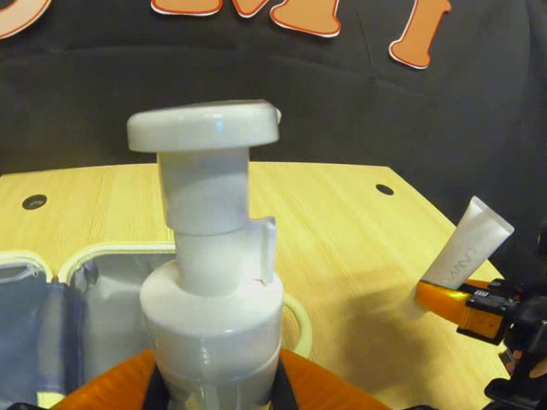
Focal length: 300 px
depth of the wooden table located at (352, 241)
Answer:
About 22.9 inches.
What distance separates the white pump bottle located at (210, 279) from the camera?
Answer:
About 3.3 inches.
The spot at pixel (255, 184) — depth?
Answer:
About 27.8 inches.
